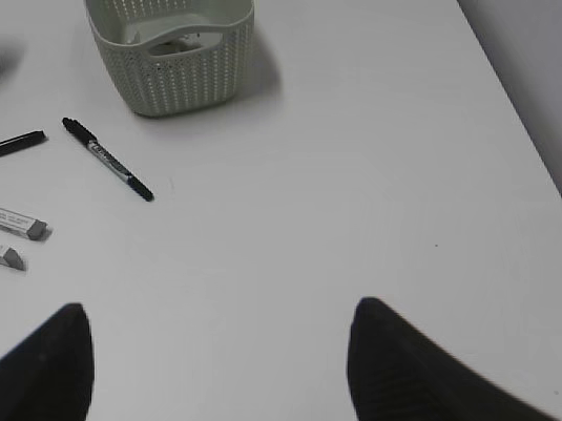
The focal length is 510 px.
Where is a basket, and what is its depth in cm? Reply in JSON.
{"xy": [175, 55], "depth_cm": 45.6}
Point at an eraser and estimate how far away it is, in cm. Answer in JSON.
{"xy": [2, 219], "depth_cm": 43.8}
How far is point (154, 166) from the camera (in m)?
0.480
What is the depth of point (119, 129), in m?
0.513
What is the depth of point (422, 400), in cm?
8.4
